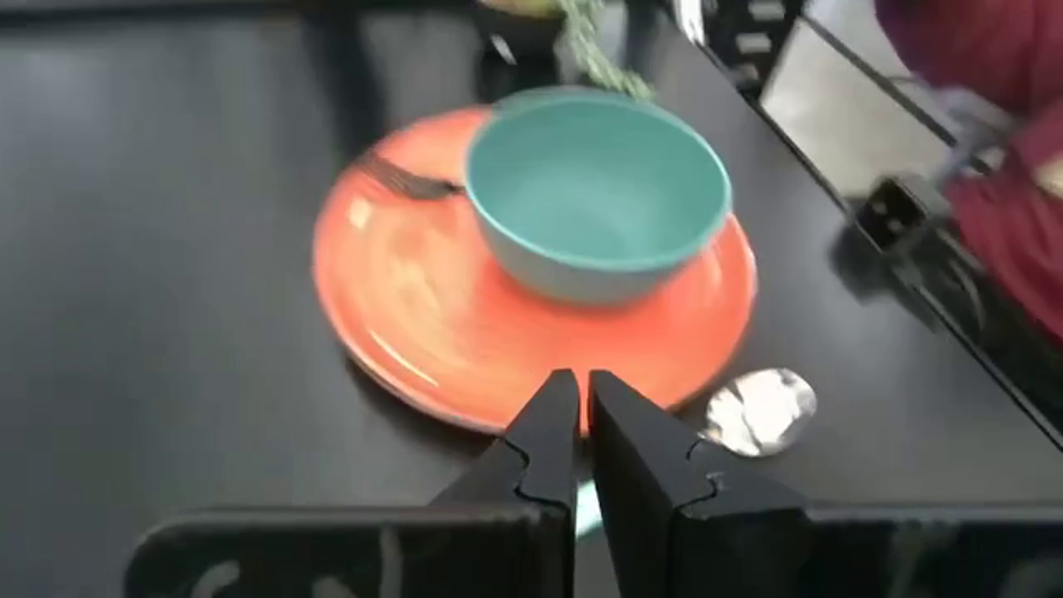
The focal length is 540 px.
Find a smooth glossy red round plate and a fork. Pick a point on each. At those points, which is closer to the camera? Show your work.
Smooth glossy red round plate: pixel (452, 334), depth: about 29.4 cm
Fork: pixel (422, 188), depth: about 36.6 cm
Depths: 29.4 < 36.6
Closer to the camera: smooth glossy red round plate
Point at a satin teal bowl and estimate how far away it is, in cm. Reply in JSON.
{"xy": [600, 185], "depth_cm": 36.5}
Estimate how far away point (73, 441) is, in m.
0.26
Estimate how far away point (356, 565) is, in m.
0.04
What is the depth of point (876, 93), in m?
2.10
